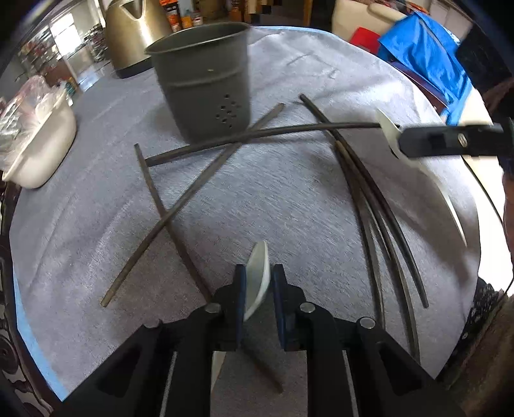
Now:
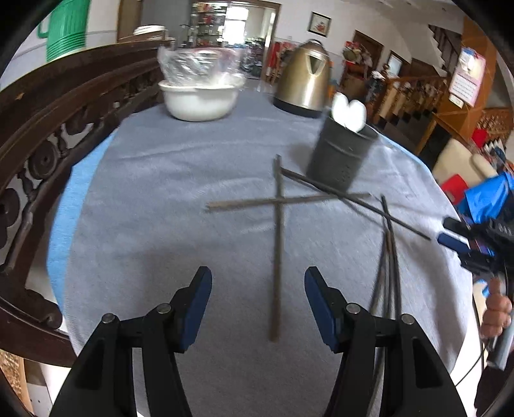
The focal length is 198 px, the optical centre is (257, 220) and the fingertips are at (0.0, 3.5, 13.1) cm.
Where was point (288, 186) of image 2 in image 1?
[168, 180]
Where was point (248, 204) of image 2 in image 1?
[138, 256]
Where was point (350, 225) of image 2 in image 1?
[282, 170]
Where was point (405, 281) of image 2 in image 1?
[396, 199]
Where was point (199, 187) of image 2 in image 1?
[86, 272]
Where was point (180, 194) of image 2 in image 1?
[80, 293]
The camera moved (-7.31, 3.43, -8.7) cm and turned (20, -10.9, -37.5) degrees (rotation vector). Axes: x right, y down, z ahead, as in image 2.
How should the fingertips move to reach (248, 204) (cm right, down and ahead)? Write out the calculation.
Match in image 1: (138, 256)
Lens distortion: too large to triangulate
Estimated depth ≈ 23.1 cm
Right of the camera = (x − centre x) × depth ÷ focal length = (248 − 257) × 23.1 ÷ 198 = -1.1 cm
Down from the camera = (y − centre y) × depth ÷ focal length = (204 − 220) × 23.1 ÷ 198 = -1.9 cm
From the fingertips = (right, down, depth) − fingertips = (-1.1, -1.9, 23.1) − (0.0, 3.5, 13.1) = (-1.1, -5.4, 10.0) cm
Between the fingers? no
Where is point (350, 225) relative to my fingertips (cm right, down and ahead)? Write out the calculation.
Match in image 1: (282, 170)
Lens distortion: small
Corrected for the turn = (282, 170) rotated by (-20, 10.9, 37.5) degrees = (323, 274)
Parallax in y = 274 − 225 = 49 px
Pixels from centre = 274 − 220 = 54 px
Depth = (focal length × move down − pixels from centre × move ahead) ÷ parallax = (198 × 3.43 − 54 × (-8.7)) ÷ 49 = (679.14 − (-469.8)) ÷ 49 = 1148.94 ÷ 49 = 23.4 cm
Right of the camera ≈ 11.9 cm
Down from the camera ≈ 0.7 cm
From the fingertips = (right, down, depth) − fingertips = (11.9, 0.7, 23.4) − (0.0, 3.5, 13.1) = (11.9, -2.8, 10.3) cm
Between the fingers? no
